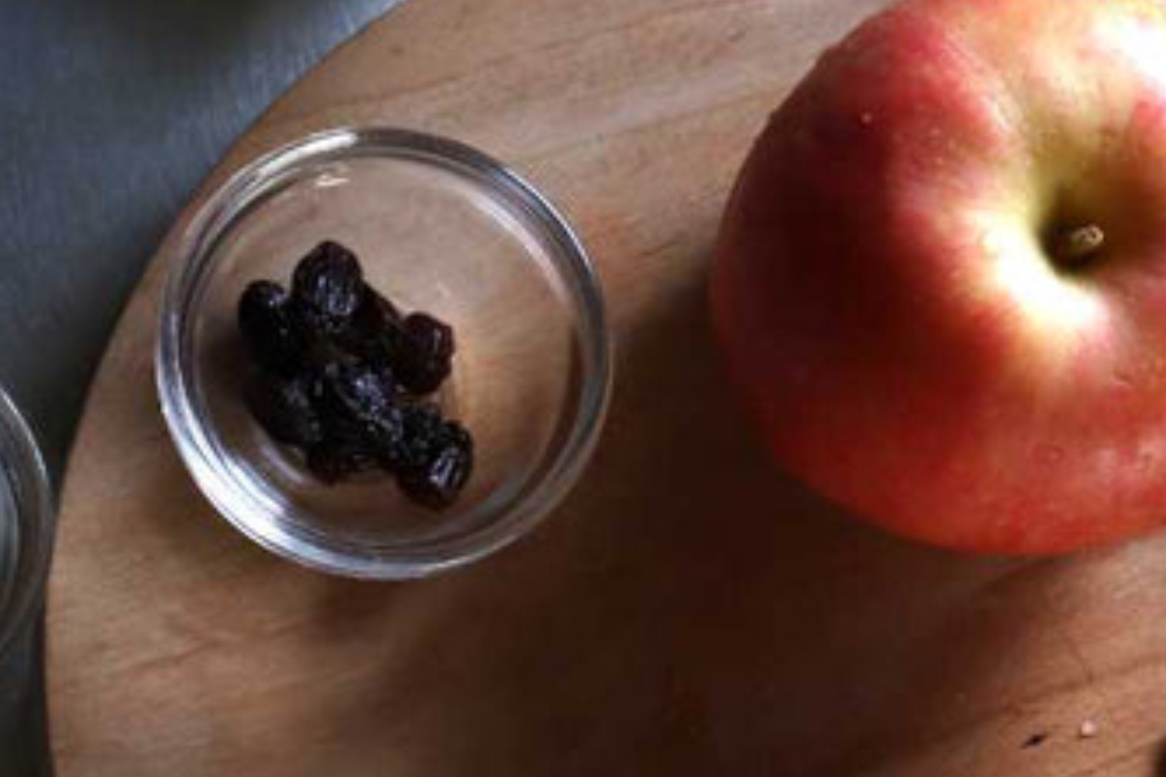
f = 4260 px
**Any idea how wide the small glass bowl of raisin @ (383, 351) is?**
About 6.7 centimeters.

